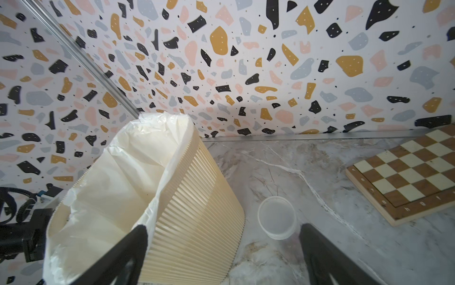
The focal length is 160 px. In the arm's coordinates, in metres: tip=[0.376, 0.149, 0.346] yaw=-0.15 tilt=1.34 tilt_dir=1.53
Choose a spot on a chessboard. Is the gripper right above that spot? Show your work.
Chessboard: at (406, 173)
Where the gripper would land: below the picture
Error right in the picture: about 0.267 m
Error up in the picture: about 0.168 m
Picture right, in the arm's axes = (cos(yaw), sin(yaw)) = (cos(-0.15), sin(-0.15)) = (0.989, -0.149)
Picture up, in the arm's axes = (-sin(yaw), cos(yaw)) = (0.149, 0.989)
Move = error right * picture right + error up * picture up = 0.267 * (0.989, -0.149) + 0.168 * (0.149, 0.989) = (0.289, 0.126) m
Target = tip + move = (0.376, 0.149) + (0.289, 0.126) = (0.665, 0.275) m
Length of the move = sqrt(0.289^2 + 0.126^2) = 0.315 m
Lined up (within 0.02 m)? 0.315 >= 0.02, so no
